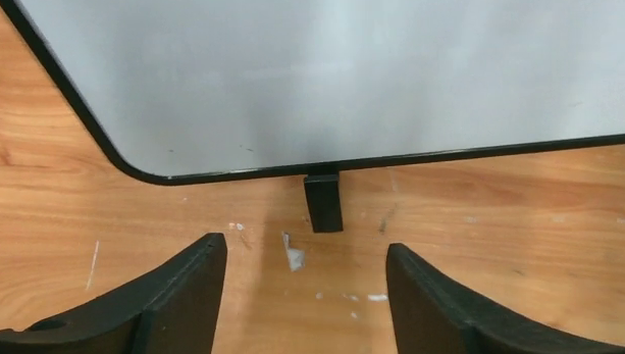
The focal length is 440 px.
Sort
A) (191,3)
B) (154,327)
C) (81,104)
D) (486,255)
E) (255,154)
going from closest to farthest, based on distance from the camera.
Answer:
(154,327)
(191,3)
(81,104)
(255,154)
(486,255)

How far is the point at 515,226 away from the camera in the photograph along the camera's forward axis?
7.69 inches

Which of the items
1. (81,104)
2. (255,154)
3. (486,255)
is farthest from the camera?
(486,255)

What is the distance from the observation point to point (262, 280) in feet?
0.65

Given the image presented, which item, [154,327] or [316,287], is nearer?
[154,327]

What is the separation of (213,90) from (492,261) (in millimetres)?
140

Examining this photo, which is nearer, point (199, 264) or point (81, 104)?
point (199, 264)

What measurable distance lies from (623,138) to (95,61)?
0.632 feet

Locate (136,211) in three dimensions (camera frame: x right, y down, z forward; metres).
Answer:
(-0.081, 0.016, 0.200)

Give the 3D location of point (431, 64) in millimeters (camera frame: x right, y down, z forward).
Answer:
(37, -35, 140)

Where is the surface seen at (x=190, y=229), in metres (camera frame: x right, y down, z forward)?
(-0.056, 0.024, 0.199)

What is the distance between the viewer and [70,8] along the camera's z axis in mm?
116

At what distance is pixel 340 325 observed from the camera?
0.19 metres

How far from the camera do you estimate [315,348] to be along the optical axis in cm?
19.4

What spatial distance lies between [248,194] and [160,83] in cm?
7.5

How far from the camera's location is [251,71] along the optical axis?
13.7 centimetres

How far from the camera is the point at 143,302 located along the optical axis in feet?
0.28

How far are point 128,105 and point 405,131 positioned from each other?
96 mm

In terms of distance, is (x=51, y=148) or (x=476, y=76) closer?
(x=476, y=76)

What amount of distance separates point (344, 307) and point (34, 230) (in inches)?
5.82

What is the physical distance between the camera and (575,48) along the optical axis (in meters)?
0.14

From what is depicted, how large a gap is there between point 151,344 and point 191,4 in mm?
85

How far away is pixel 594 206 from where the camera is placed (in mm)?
195
